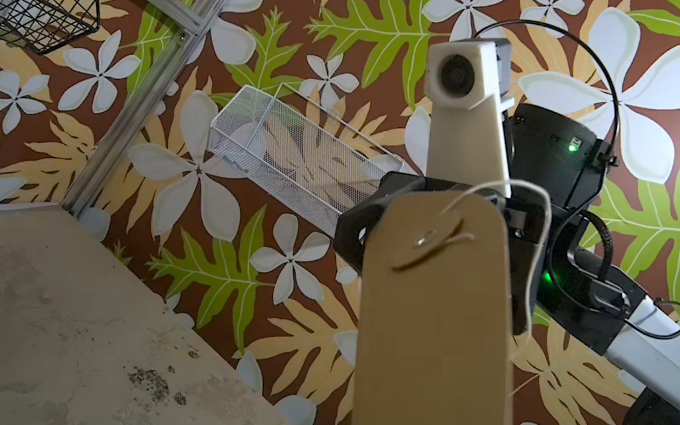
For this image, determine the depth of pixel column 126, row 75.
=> 721mm.
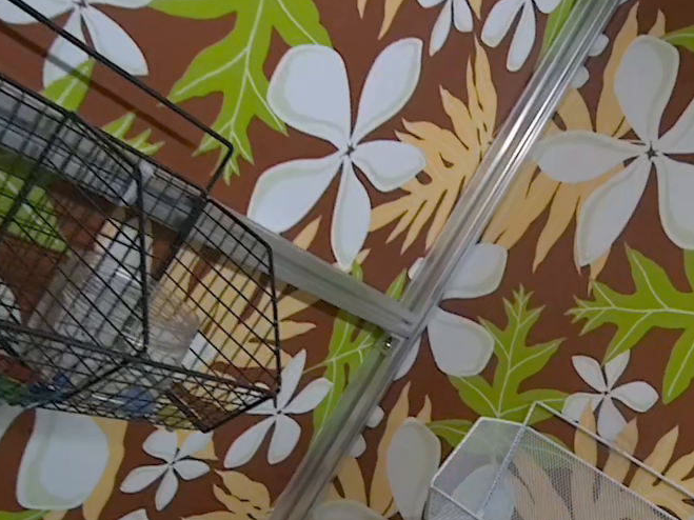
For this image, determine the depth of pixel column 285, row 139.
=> 622mm.
